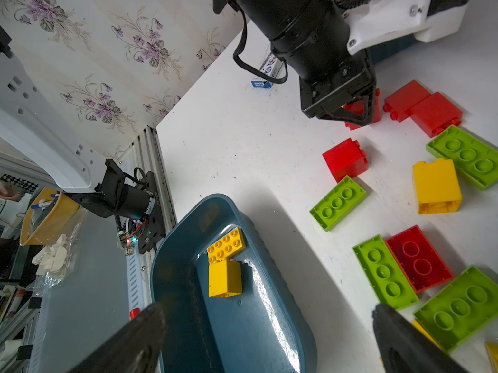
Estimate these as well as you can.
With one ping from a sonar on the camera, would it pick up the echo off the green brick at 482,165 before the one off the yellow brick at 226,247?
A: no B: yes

B: yes

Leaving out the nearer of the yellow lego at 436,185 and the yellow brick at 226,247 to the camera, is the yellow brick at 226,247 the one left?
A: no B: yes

B: yes

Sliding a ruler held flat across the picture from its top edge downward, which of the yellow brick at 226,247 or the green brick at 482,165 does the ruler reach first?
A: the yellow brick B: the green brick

B: the green brick

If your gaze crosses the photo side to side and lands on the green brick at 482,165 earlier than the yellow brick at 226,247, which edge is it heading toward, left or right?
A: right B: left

B: left

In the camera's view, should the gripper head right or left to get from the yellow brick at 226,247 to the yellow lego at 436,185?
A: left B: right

B: right

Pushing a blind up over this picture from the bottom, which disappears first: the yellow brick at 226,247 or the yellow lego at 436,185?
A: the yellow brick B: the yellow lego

A: the yellow brick

